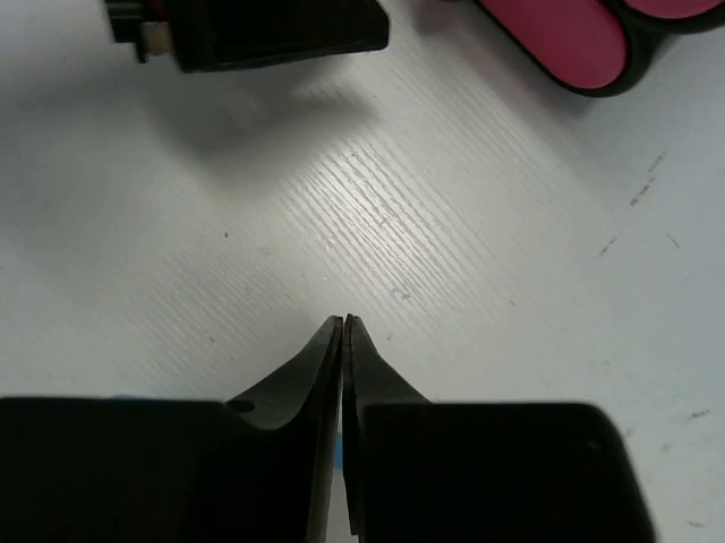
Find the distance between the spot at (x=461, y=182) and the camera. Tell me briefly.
Depth: 235 mm.
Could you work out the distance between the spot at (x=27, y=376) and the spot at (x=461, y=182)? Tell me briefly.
Around 242 mm, point to point.
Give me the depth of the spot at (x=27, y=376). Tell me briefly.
Its depth is about 219 mm.
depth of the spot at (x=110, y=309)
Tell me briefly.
Maybe 222 mm.
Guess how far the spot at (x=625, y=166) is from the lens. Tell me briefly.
That's 240 mm.
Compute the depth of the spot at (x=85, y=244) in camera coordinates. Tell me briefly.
Depth: 222 mm.
